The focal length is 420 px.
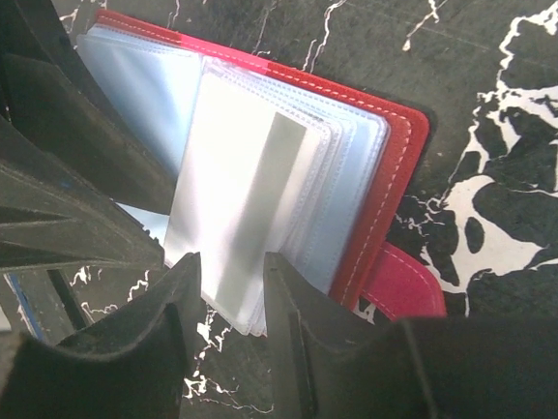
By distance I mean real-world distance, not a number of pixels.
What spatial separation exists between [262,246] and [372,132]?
5.6 cm

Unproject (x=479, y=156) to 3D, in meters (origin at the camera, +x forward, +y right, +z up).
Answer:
(0.117, 0.053, 0.014)

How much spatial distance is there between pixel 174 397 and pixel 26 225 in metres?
0.09

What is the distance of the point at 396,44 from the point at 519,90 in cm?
3.4

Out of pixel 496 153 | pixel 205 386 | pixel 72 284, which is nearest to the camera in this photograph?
pixel 496 153

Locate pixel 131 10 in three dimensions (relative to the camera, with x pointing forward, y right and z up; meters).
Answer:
(0.184, -0.068, 0.091)

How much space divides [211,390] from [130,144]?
12.9 cm

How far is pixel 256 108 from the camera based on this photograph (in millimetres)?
141

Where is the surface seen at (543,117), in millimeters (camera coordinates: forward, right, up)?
(107, 63, 22)

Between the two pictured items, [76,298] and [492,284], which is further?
[76,298]

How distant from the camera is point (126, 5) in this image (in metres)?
0.18

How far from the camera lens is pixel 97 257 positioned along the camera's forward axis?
6.10 inches

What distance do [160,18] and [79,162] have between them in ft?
0.23

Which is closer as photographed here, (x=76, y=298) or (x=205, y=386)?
(x=205, y=386)

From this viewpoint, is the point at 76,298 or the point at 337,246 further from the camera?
the point at 76,298

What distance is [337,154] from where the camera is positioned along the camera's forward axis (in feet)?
0.43

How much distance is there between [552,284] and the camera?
114 mm

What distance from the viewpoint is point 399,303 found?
0.14m

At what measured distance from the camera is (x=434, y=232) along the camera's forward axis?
0.421ft

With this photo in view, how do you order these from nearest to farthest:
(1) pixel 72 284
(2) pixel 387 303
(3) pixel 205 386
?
(2) pixel 387 303 < (3) pixel 205 386 < (1) pixel 72 284

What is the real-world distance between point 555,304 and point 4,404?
125 mm

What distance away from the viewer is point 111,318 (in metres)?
0.09

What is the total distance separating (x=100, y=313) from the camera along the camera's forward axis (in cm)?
26.4
